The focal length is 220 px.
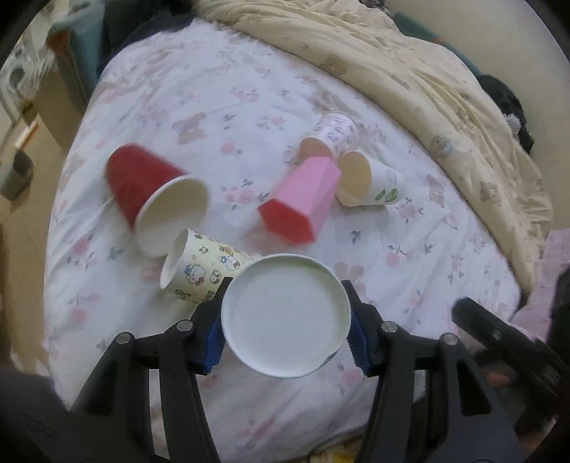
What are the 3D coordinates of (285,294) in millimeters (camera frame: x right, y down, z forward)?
(0, 26, 83)

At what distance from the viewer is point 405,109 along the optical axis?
0.35 metres

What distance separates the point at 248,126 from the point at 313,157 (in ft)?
0.40

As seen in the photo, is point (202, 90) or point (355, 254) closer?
point (355, 254)

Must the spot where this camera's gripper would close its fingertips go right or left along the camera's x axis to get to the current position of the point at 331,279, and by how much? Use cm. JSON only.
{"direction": "right", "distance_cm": 1.9}

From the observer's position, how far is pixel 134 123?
24.6 centimetres

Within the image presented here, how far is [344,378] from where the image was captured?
0.18m

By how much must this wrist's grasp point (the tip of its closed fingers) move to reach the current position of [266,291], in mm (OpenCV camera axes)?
(-8, -10, -48)

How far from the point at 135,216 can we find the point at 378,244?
0.28 metres

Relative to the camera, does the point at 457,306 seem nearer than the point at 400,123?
Yes

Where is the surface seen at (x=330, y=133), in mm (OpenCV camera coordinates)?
(55, -121, 256)

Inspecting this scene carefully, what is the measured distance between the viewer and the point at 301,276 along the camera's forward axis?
0.09m

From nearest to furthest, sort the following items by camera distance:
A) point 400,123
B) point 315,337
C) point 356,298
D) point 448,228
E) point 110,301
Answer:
point 315,337 < point 356,298 < point 110,301 < point 448,228 < point 400,123

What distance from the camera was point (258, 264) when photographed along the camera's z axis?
0.09m

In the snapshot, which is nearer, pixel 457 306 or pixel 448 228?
pixel 457 306

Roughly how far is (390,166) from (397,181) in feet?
0.28

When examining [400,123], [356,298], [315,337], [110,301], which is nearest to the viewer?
[315,337]

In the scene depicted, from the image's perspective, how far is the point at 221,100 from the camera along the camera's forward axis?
0.31 m

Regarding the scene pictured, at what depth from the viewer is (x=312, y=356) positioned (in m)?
0.07

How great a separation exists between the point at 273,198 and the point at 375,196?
128 mm

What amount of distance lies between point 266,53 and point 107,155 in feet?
1.39

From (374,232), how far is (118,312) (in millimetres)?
319

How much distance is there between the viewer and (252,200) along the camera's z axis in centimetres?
25.7

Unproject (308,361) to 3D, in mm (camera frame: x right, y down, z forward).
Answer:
(9, 51, 72)

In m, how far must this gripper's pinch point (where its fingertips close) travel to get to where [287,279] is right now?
0.05

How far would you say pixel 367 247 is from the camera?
26.7 cm

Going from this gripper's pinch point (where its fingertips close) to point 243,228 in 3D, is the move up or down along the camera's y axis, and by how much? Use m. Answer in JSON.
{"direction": "up", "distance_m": 0.035}
